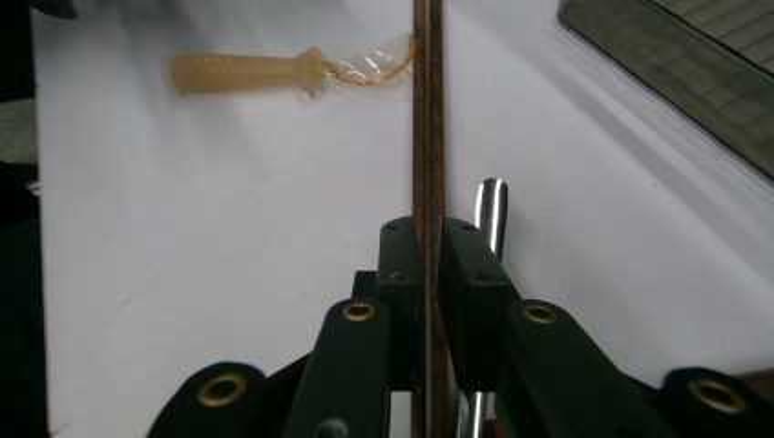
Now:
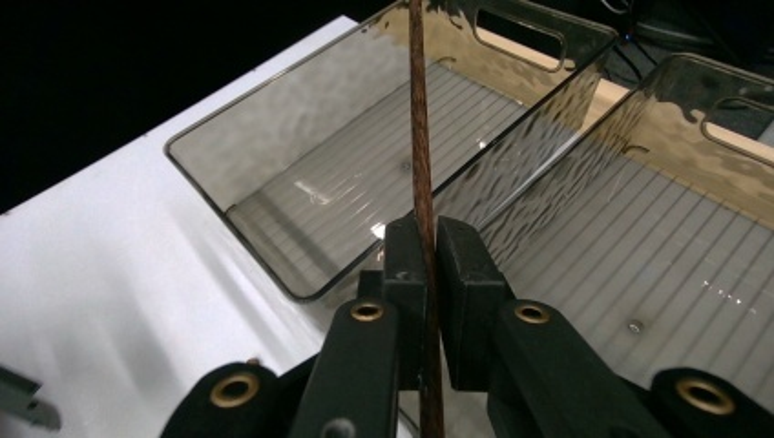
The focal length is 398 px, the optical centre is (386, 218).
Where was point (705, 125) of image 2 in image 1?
out of view
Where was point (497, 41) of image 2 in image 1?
out of view
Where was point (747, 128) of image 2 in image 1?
out of view
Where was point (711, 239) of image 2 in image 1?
out of view
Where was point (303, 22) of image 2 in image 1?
out of view
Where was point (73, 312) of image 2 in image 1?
out of view
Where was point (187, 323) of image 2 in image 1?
out of view
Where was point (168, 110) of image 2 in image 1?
out of view
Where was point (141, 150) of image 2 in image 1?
out of view
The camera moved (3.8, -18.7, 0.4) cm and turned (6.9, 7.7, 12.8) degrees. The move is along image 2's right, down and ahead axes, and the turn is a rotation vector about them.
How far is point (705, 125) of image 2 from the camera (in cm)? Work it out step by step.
Match in image 1: out of view, so can't triangulate
Depth by eye ≈ 24.8 cm
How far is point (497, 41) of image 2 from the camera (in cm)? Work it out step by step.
Match in image 1: out of view, so can't triangulate
Depth by eye ≈ 33.6 cm
